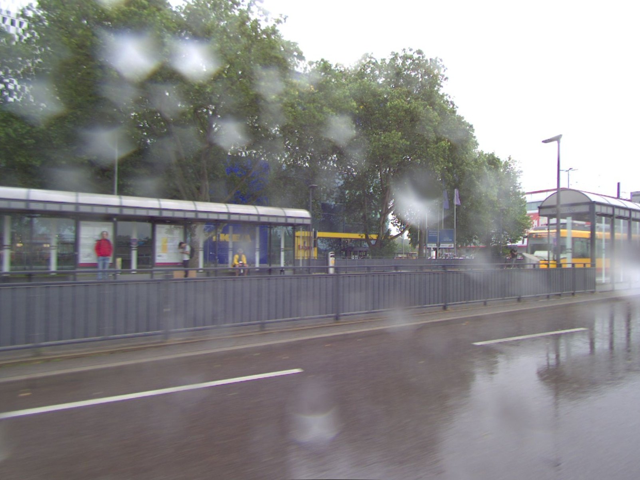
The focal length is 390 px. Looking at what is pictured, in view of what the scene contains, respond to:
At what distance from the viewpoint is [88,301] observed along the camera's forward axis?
5.01 m

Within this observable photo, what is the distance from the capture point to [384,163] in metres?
33.5

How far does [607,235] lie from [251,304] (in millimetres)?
12825

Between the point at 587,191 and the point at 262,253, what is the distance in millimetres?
50096

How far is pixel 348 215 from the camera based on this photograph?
42294mm

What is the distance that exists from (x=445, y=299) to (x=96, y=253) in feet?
42.7

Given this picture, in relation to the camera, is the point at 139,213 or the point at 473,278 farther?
the point at 139,213

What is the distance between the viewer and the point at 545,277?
1076 cm

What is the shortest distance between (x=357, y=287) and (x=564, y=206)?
31.8 feet

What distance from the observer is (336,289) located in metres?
7.03

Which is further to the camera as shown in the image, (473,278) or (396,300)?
(473,278)

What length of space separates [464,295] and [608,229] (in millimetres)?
7751

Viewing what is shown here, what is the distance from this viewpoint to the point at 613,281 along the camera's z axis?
43.3 feet

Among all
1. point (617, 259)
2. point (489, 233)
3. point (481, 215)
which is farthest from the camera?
point (489, 233)

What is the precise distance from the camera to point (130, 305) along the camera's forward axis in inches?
207

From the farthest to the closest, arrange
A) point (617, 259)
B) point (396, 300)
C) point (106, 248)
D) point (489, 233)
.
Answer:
point (489, 233)
point (106, 248)
point (617, 259)
point (396, 300)

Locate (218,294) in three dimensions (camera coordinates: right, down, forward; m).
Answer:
(-1.48, 0.76, 5.84)

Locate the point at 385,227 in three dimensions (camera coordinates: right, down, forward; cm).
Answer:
(658, -125, 3953)

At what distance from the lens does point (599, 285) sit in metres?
12.9

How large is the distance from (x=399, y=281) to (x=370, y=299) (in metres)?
0.81

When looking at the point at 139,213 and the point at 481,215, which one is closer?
the point at 139,213

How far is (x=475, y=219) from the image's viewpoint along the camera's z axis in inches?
2051

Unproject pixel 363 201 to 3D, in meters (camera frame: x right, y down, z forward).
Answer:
(4.55, -3.87, 40.78)
